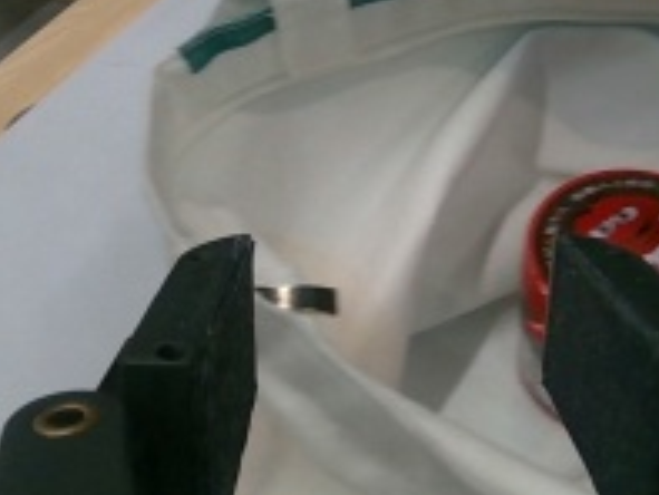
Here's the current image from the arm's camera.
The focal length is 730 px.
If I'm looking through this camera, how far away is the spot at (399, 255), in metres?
0.25 metres.
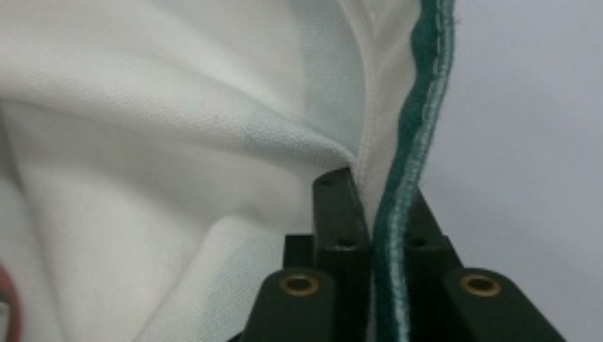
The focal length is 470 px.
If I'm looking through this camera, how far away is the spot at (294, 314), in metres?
0.06 metres.
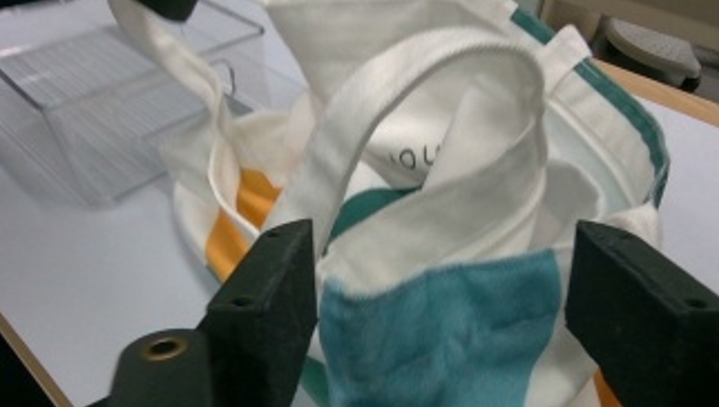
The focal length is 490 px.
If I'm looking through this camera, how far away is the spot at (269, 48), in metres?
0.51 metres.
